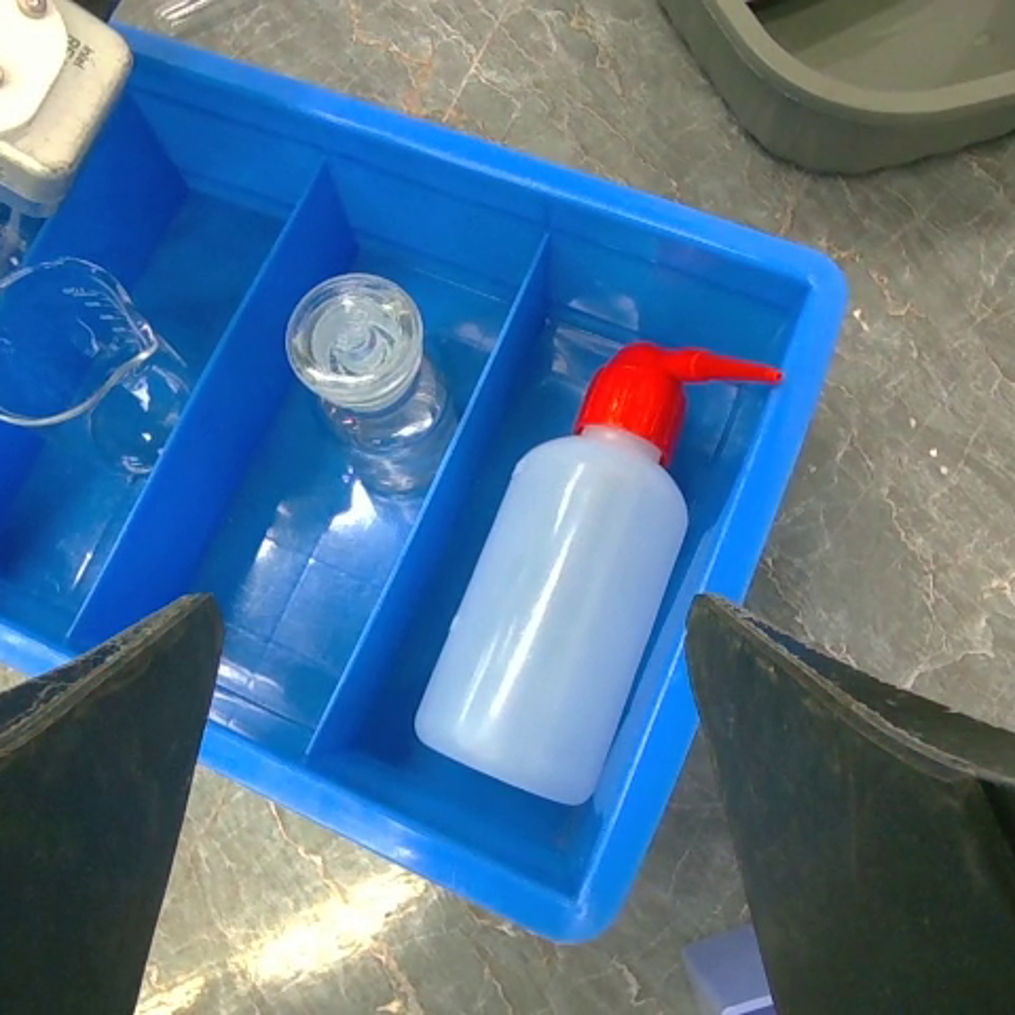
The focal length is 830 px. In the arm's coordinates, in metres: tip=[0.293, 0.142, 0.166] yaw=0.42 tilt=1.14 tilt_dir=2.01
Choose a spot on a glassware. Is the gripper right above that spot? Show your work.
Glassware: at (58, 347)
Spot straight below the gripper: (472, 671)
Offset right in the picture ~ -0.154 m
Offset up in the picture ~ 0.122 m
Picture right, in the arm's axes = (cos(yaw), sin(yaw)) = (cos(0.42), sin(0.42)) = (0.913, 0.408)
Picture up, in the arm's axes = (-sin(yaw), cos(yaw)) = (-0.408, 0.913)
Move = offset right * picture right + offset up * picture up = -0.154 * (0.913, 0.408) + 0.122 * (-0.408, 0.913) = (-0.190, 0.049) m
Target = tip + move = (0.293, 0.142) + (-0.190, 0.049) = (0.103, 0.191) m
Distance to move = sqrt((-0.190)**2 + 0.049**2) = 0.196 m
Lined up (within 0.02 m)? 0.196 >= 0.02, so no
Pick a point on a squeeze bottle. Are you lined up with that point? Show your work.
Squeeze bottle: at (538, 665)
Spot straight below the gripper: (472, 671)
Offset right in the picture ~ 0.019 m
Offset up in the picture ~ 0.001 m
Picture right, in the arm's axes = (cos(yaw), sin(yaw)) = (cos(0.42), sin(0.42)) = (0.913, 0.408)
Picture up, in the arm's axes = (-sin(yaw), cos(yaw)) = (-0.408, 0.913)
Move = offset right * picture right + offset up * picture up = 0.019 * (0.913, 0.408) + 0.001 * (-0.408, 0.913) = (0.017, 0.009) m
Target = tip + move = (0.293, 0.142) + (0.017, 0.009) = (0.310, 0.151) m
Distance to move = sqrt(0.017**2 + 0.009**2) = 0.019 m
Lined up (within 0.02 m)? 0.019 < 0.02, so yes
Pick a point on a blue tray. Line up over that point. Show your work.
Blue tray: at (237, 185)
Spot straight below the gripper: (472, 671)
Offset right in the picture ~ -0.091 m
Offset up in the picture ~ 0.193 m
Picture right, in the arm's axes = (cos(yaw), sin(yaw)) = (cos(0.42), sin(0.42)) = (0.913, 0.408)
Picture up, in the arm's axes = (-sin(yaw), cos(yaw)) = (-0.408, 0.913)
Move = offset right * picture right + offset up * picture up = -0.091 * (0.913, 0.408) + 0.193 * (-0.408, 0.913) = (-0.162, 0.139) m
Target = tip + move = (0.293, 0.142) + (-0.162, 0.139) = (0.131, 0.281) m
Distance to move = sqrt((-0.162)**2 + 0.139**2) = 0.213 m
Lined up before moving (within 0.02 m)? 0.213 >= 0.02, so no
